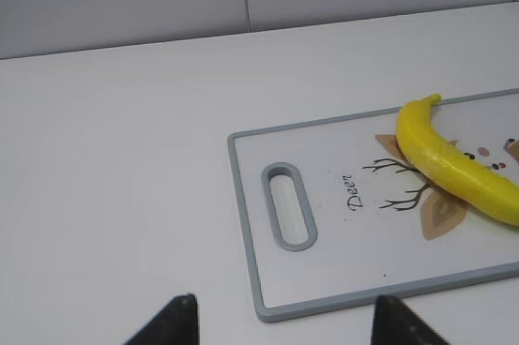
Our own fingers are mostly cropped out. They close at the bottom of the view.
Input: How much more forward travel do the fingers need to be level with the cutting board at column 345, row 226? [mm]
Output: 294 mm
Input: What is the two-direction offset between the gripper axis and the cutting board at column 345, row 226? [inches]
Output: 2.4 in to the right, 3.7 in down
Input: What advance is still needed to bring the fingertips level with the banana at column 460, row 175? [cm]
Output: 29.7 cm
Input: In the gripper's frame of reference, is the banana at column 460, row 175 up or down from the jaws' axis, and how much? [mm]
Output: 45 mm down
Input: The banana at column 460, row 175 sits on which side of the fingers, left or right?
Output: right
